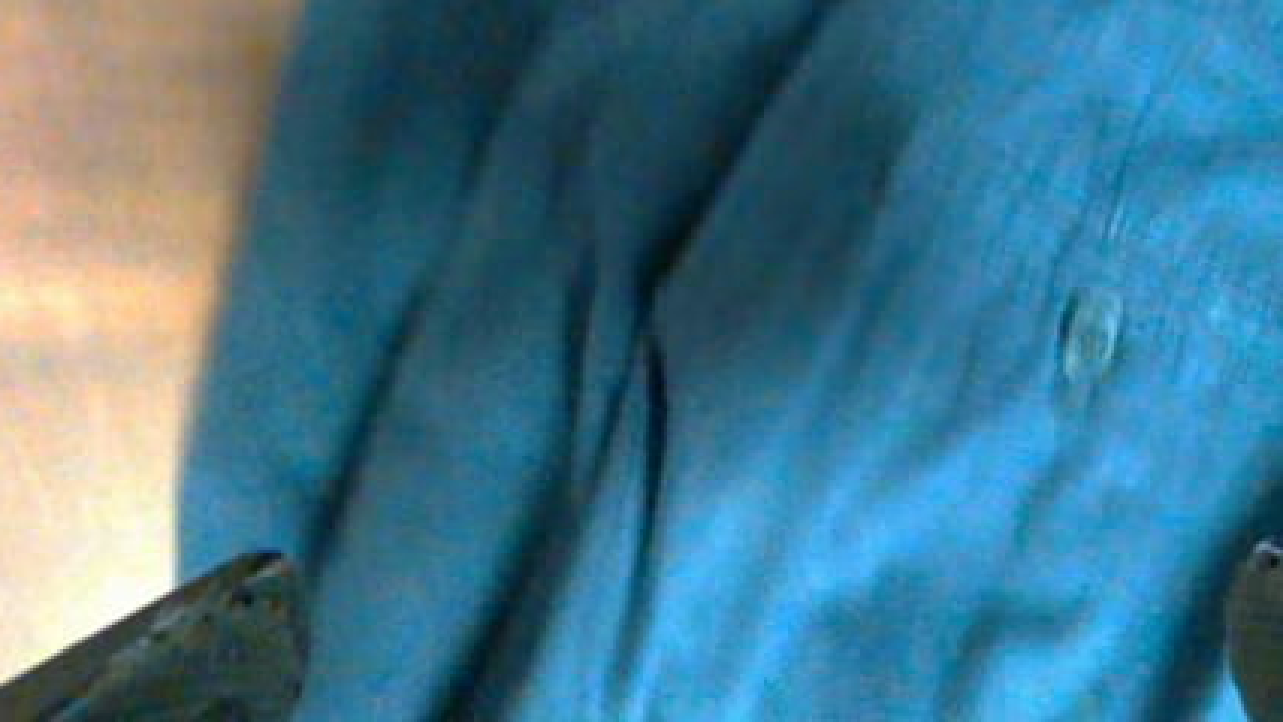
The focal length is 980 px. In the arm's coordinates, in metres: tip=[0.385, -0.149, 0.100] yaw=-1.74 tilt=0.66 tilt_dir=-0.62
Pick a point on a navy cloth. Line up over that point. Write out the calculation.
Navy cloth: pixel (867, 203)
Spot straight below the gripper: (590, 486)
Gap right in the picture ≈ 0.061 m
Gap up in the picture ≈ 0.061 m
Picture right, in the arm's axes = (cos(yaw), sin(yaw)) = (cos(-1.74), sin(-1.74)) = (-0.168, -0.986)
Picture up, in the arm's axes = (-sin(yaw), cos(yaw)) = (0.986, -0.168)
Move = gap right · picture right + gap up · picture up = 0.061 · (-0.168, -0.986) + 0.061 · (0.986, -0.168) = (0.050, -0.070) m
Target = tip + move = (0.385, -0.149) + (0.050, -0.070) = (0.435, -0.219) m
Length of the move = √(0.050² + (-0.070)²) = 0.086 m
Lined up to begin with (within 0.02 m)? 0.086 ≥ 0.02, so no
